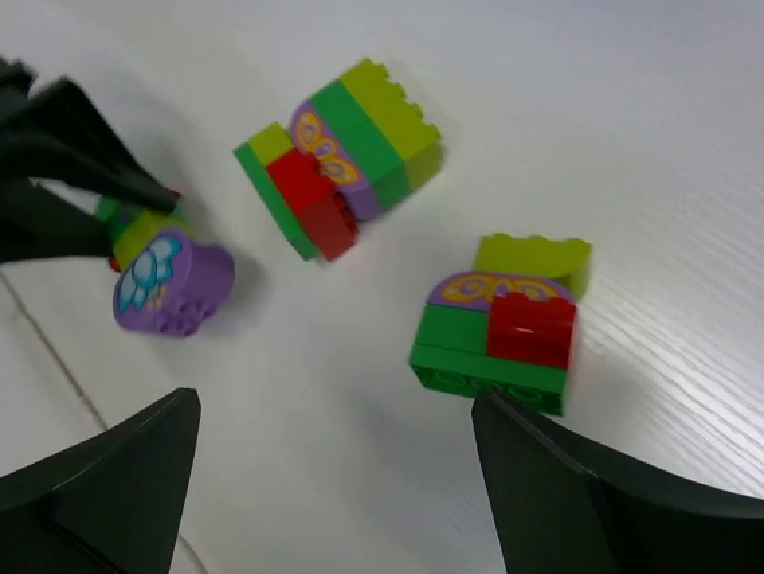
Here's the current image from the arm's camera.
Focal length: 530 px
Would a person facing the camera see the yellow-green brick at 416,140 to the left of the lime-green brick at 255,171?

yes

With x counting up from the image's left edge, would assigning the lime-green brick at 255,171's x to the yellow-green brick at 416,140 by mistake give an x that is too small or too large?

too small

